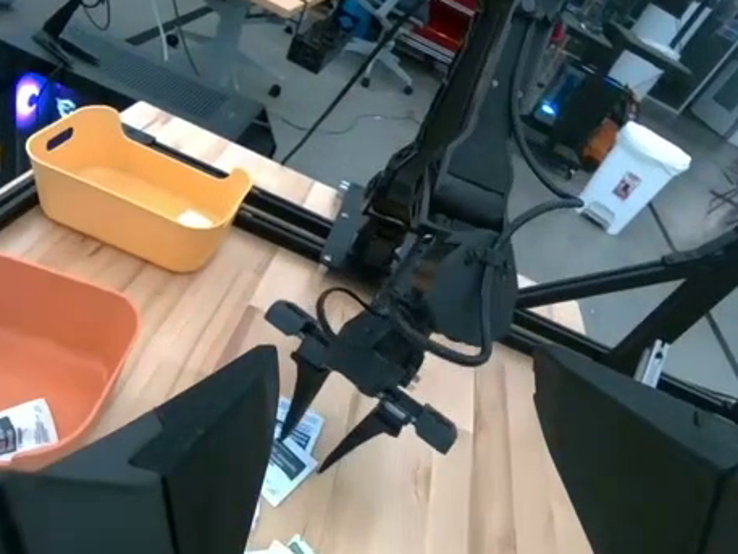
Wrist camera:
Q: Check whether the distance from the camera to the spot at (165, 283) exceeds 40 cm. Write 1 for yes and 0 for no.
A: 1
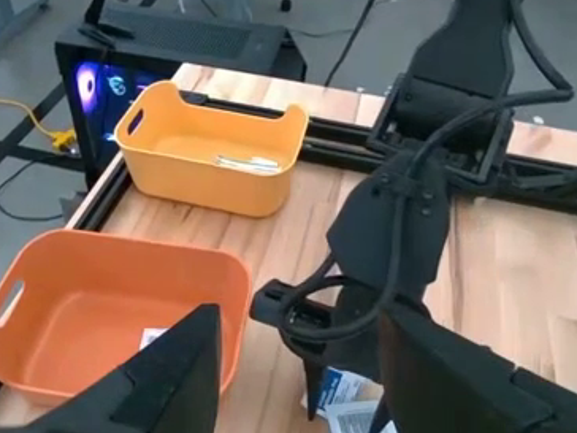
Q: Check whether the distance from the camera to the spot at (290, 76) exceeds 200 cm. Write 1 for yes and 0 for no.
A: 0
